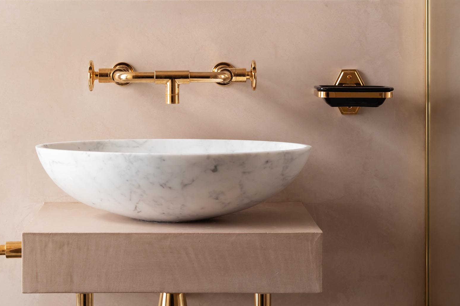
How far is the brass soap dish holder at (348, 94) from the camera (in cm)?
118.3
